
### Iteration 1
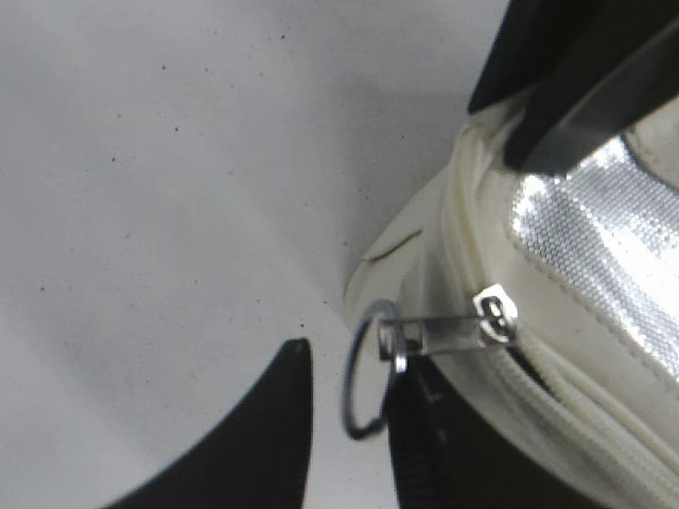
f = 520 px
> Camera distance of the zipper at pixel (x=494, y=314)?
The z-distance from the camera to the zipper at pixel (x=494, y=314) is 10.5 centimeters.
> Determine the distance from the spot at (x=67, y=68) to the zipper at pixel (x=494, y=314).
Going straight from the spot at (x=67, y=68) to the zipper at pixel (x=494, y=314) covers 21.8 centimeters.
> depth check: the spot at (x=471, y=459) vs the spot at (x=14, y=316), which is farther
As for the spot at (x=471, y=459) and the spot at (x=14, y=316), the farther away is the spot at (x=14, y=316).

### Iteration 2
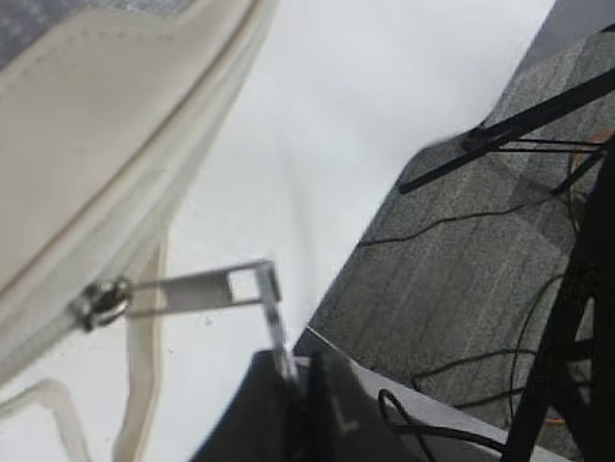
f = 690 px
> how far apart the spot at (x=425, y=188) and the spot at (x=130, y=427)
Taking depth into account, the spot at (x=425, y=188) and the spot at (x=130, y=427) are 104.5 centimeters apart.
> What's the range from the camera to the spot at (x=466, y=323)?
Along the camera's viewing axis, the spot at (x=466, y=323) is 124.5 centimeters out.

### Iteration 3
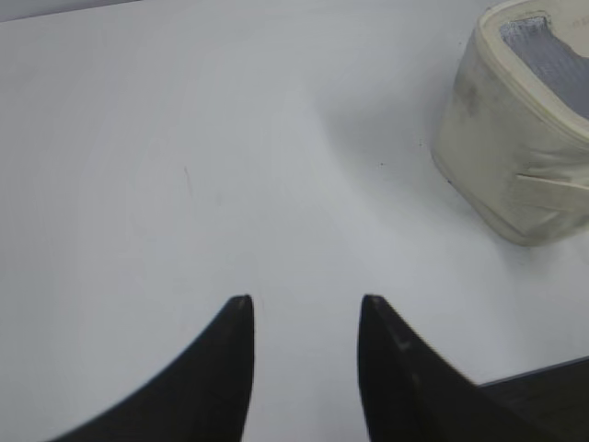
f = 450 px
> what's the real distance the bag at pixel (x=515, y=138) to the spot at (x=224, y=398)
The vector from the bag at pixel (x=515, y=138) to the spot at (x=224, y=398) has a length of 30.7 centimeters.
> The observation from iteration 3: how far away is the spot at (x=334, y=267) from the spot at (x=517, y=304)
The 3D distance between the spot at (x=517, y=304) and the spot at (x=334, y=267) comes to 14.5 centimeters.
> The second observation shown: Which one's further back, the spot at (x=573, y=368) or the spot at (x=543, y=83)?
Of the spot at (x=573, y=368) and the spot at (x=543, y=83), the more distant from the viewpoint is the spot at (x=543, y=83).
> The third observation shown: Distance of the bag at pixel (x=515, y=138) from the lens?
The bag at pixel (x=515, y=138) lies at roughly 32.4 centimeters from the camera.
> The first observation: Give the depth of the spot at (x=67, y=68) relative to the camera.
From where the picture was taken, the spot at (x=67, y=68) is about 23.3 centimeters away.
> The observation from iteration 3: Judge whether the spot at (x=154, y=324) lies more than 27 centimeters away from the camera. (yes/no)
yes
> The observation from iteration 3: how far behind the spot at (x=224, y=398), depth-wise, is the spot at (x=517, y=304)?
The spot at (x=517, y=304) is farther from the camera than the spot at (x=224, y=398) by 27.7 centimeters.
